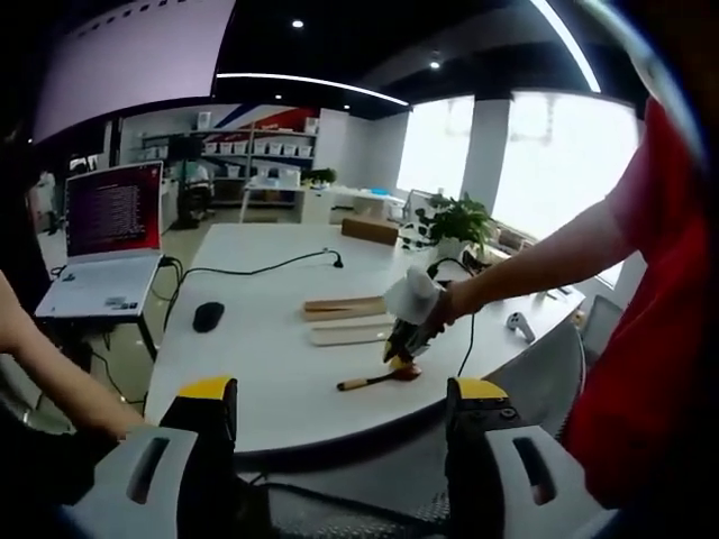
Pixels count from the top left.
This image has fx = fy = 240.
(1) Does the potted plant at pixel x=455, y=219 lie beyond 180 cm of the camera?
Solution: no
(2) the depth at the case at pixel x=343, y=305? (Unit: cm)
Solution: Maybe 62.1 cm.
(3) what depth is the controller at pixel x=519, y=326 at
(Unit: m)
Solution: That's 0.611 m.
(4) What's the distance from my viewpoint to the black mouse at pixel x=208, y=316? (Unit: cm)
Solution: Depth: 46.2 cm.
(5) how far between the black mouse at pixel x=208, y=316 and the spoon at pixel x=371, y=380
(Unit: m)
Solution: 0.379 m
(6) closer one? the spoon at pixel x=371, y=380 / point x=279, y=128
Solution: The spoon at pixel x=371, y=380 is closer.
